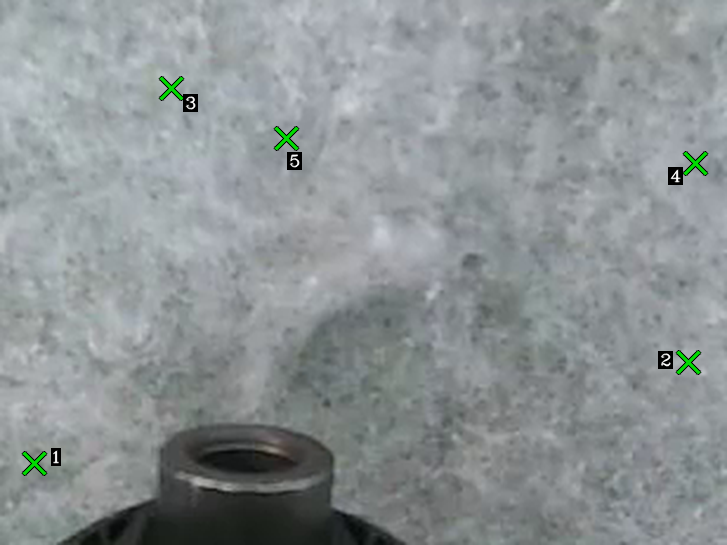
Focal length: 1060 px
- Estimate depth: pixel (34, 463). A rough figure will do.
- I'd say 13 cm.
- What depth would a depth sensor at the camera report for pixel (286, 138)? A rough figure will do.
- It's about 14 cm away.
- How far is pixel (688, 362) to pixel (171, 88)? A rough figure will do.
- The distance is about 8 cm.
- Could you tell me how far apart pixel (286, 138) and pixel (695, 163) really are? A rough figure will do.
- 5 cm
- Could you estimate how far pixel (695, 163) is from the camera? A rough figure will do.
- I'd estimate 14 cm.
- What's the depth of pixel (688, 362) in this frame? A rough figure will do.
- Pixel (688, 362) sits about 14 cm away.
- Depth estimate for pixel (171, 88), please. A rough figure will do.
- About 14 cm from the camera.
